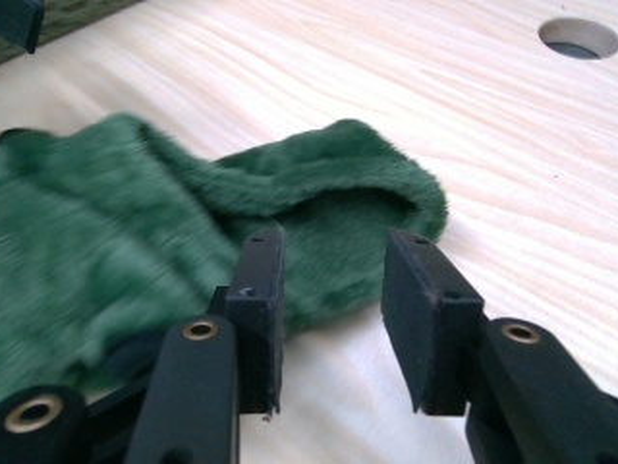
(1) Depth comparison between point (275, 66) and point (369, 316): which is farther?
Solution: Given point (275, 66) and point (369, 316), the farther one from the lens is point (275, 66).
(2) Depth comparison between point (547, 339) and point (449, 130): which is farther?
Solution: Given point (547, 339) and point (449, 130), the farther one from the lens is point (449, 130).
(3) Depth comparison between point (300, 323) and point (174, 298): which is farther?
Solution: Given point (300, 323) and point (174, 298), the farther one from the lens is point (300, 323).
